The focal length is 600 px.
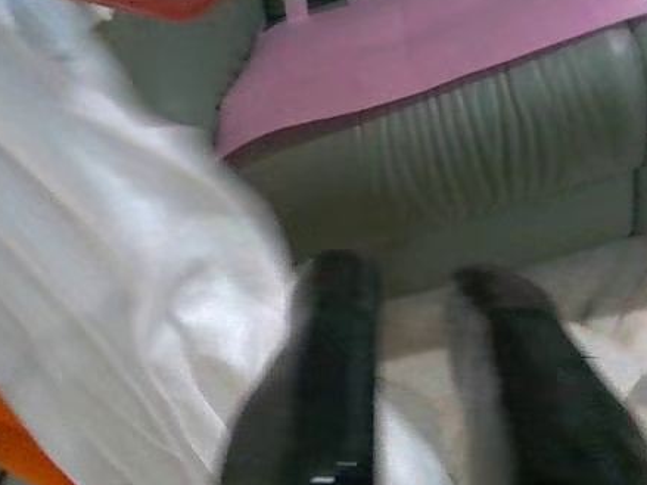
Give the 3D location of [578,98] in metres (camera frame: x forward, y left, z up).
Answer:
(0.671, -0.298, 0.169)

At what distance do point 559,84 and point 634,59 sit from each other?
0.091 metres

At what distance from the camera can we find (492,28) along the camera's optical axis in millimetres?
757

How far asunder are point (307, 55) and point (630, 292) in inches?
23.81

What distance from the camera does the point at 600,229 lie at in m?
0.858

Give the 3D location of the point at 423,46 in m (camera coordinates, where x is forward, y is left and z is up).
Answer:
(0.790, -0.135, 0.263)

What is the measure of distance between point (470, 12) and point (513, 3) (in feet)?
0.195

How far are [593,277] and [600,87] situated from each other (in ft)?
1.175

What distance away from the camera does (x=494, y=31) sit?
0.749 meters

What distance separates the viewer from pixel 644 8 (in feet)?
2.179

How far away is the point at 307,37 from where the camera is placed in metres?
0.926

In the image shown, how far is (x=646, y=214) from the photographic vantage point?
0.844 metres

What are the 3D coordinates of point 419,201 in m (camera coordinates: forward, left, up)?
(0.764, -0.125, 0.053)

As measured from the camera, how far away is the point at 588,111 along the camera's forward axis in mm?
674

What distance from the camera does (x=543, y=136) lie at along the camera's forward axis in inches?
27.32

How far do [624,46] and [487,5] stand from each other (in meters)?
0.215

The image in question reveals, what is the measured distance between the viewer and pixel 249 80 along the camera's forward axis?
0.874 m
